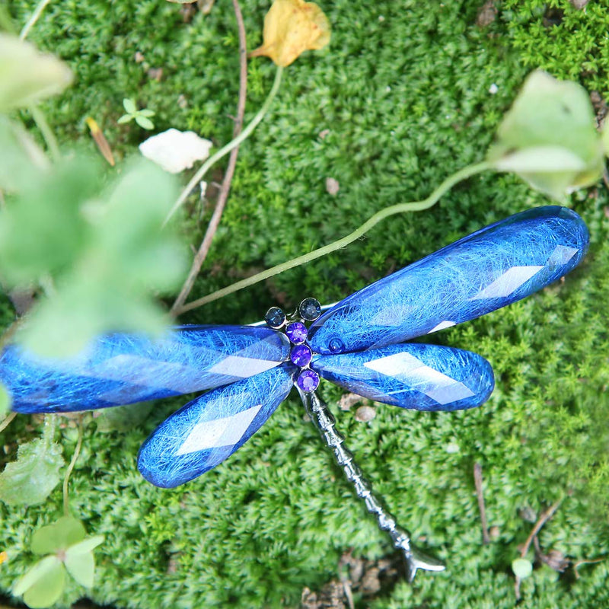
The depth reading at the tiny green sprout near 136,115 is 4.5 inches.
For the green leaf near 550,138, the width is 0.5 inches.
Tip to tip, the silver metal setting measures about 1.1 inches.
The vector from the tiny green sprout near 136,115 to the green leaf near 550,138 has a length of 2.1 inches.
